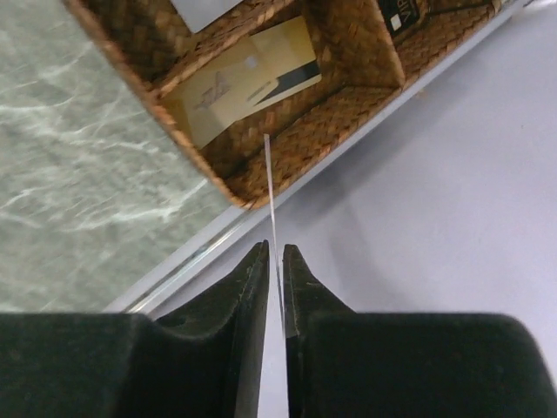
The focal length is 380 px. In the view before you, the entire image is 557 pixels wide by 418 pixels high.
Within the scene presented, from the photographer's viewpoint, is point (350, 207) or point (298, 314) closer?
point (298, 314)

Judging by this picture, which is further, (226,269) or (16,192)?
(226,269)

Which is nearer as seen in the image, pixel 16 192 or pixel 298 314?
pixel 298 314

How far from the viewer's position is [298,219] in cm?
36.0

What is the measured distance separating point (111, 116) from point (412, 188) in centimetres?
23.6

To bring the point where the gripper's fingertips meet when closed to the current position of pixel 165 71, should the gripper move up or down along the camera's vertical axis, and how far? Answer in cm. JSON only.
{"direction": "up", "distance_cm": 11.0}

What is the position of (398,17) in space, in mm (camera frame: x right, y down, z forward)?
(107, -171, 333)

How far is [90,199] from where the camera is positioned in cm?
28.1

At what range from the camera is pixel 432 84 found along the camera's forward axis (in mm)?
414

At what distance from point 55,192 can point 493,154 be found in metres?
0.327

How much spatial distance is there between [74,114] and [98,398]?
27.4cm

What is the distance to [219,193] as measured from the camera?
322mm

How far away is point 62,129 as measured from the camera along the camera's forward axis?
0.852 feet

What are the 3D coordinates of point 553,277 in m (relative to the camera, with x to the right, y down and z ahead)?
(0.146, 0.036, 0.194)

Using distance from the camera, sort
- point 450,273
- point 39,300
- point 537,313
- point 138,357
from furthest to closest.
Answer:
point 39,300, point 450,273, point 537,313, point 138,357

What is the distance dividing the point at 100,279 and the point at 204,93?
16.7 centimetres

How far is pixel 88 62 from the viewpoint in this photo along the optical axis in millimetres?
253

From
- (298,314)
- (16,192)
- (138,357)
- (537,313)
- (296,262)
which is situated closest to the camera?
(138,357)

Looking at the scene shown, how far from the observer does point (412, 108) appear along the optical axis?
1.315ft

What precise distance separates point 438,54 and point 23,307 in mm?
364

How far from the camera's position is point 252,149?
319 millimetres

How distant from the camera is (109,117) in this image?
0.882ft

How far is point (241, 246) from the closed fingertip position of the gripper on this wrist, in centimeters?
21.3

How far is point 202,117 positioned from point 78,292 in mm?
168

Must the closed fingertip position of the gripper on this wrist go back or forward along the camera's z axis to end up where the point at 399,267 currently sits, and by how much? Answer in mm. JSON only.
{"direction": "forward", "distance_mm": 105}

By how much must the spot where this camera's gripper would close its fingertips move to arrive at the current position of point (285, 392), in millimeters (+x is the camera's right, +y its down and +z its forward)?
(6, 95, 84)

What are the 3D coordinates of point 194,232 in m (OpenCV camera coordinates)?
(-0.071, 0.020, 0.323)
